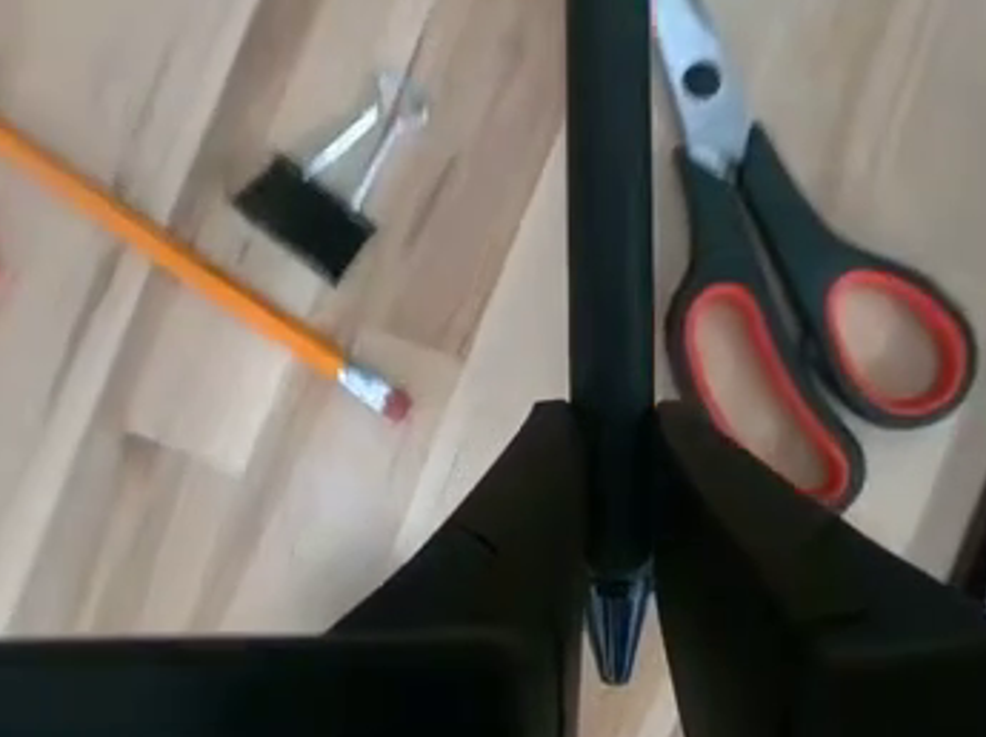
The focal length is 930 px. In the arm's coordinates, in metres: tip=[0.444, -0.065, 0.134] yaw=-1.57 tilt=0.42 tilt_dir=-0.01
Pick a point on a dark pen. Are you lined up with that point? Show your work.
Dark pen: at (607, 192)
Going straight down, the gripper lands at: (575, 382)
Gap right in the image ~ -0.003 m
Gap up in the image ~ 0.027 m
Image right, in the arm's axes = (cos(yaw), sin(yaw)) = (cos(-1.57), sin(-1.57)) = (0.001, -1.000)
Image up, in the arm's axes = (-sin(yaw), cos(yaw)) = (1.000, 0.001)
Move = gap right * image right + gap up * image up = -0.003 * (0.001, -1.000) + 0.027 * (1.000, 0.001) = (0.027, 0.003) m
Target = tip + move = (0.444, -0.065) + (0.027, 0.003) = (0.471, -0.062) m
Length of the move = sqrt(0.027**2 + 0.003**2) = 0.027 m
Lined up (within 0.02 m)? 0.027 >= 0.02, so no
